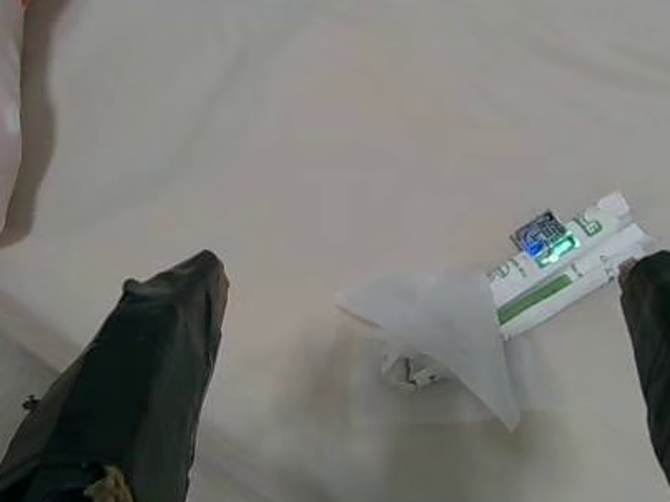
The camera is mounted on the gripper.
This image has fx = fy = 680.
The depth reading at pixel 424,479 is 31 cm.
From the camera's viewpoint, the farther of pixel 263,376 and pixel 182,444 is pixel 263,376.
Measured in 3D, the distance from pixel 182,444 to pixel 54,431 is 2 cm.
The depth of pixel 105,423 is 7 cm.
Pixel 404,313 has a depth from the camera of 33 cm.
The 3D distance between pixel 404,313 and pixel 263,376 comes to 8 cm.
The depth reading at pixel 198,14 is 43 cm.
